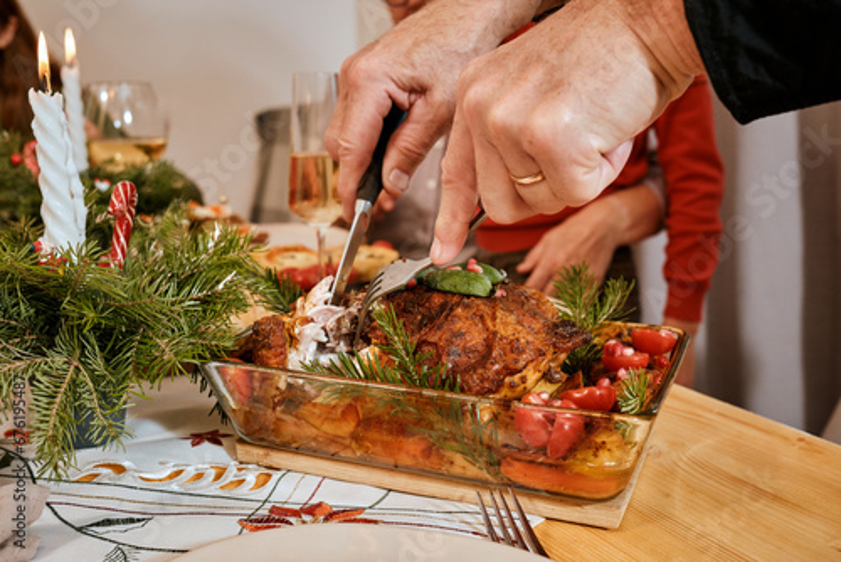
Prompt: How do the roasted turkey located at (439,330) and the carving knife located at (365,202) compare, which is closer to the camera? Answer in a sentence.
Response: The nearer one is the roasted turkey.

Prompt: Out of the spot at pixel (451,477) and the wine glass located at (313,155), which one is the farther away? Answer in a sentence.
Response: The farther one is the wine glass located at (313,155).

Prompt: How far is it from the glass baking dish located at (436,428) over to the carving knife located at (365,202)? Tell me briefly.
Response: About 10 inches.

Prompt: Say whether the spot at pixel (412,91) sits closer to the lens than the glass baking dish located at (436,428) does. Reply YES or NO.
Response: NO.

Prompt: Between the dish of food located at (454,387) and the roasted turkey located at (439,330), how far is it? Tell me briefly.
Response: About 2 inches apart.

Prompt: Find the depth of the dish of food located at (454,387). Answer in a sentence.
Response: Its depth is about 33 inches.

